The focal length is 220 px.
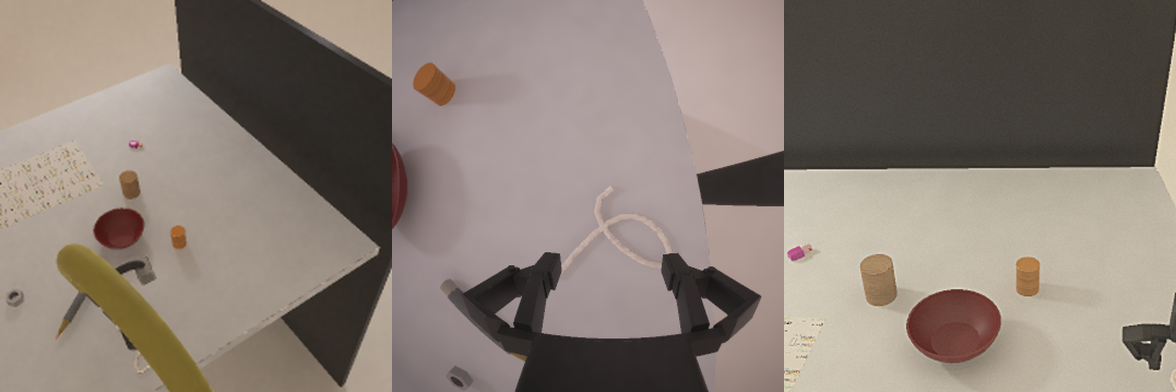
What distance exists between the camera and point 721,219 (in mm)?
1013

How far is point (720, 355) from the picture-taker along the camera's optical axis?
1005 mm

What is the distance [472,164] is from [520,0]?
23.1 centimetres

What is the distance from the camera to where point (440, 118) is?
0.208m

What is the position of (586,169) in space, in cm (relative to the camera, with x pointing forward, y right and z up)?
(20.1, -0.1, 2.4)

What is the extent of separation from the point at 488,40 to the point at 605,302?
1.068 feet

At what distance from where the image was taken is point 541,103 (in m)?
0.203

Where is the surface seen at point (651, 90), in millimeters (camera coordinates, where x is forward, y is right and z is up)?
(199, 64, 108)

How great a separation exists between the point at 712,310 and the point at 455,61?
42.5cm

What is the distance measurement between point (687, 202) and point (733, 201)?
0.253m

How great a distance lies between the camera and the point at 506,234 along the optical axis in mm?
204

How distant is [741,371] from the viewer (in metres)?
0.995

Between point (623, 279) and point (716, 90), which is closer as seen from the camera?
point (623, 279)

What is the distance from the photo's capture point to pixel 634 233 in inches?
7.85

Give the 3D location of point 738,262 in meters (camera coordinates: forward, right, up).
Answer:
(1.007, 0.830, -0.415)

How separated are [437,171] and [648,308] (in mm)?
266

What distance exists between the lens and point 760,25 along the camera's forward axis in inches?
39.06

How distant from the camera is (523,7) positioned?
0.206 m

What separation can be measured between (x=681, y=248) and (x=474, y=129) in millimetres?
244
